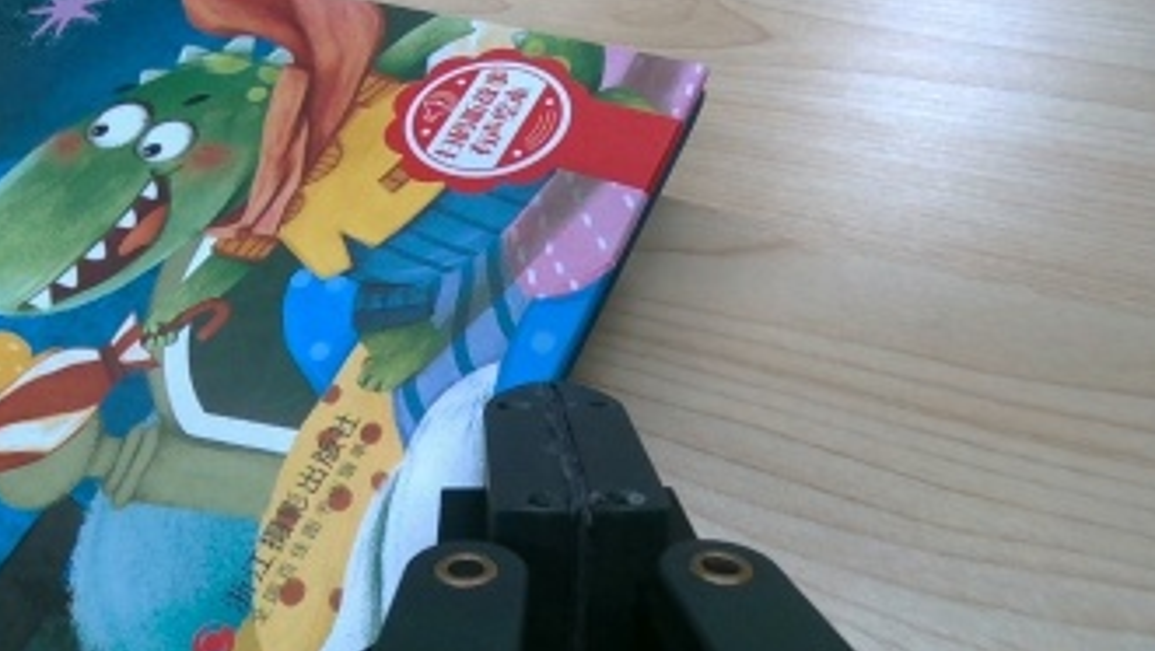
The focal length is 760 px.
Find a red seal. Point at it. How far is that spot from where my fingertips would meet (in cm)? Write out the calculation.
Where the fingertips would meet: at (545, 446), depth ≈ 11.2 cm
Red seal: at (498, 120), depth ≈ 13.6 cm
Ahead = object depth − fingertip depth = 13.6 − 11.2 = 2.4 cm
Right of the fingertips ≈ -0.6 cm
Down from the fingertips ≈ -5.7 cm
Total distance = √(ahead² + right² + down²) = √(2.4² + (-0.6)² + (-5.7)²) = 6.2 cm
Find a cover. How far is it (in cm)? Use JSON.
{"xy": [180, 232], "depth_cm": 12.9}
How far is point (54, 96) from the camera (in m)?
0.161
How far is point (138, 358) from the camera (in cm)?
11.2
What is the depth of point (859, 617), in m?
0.118
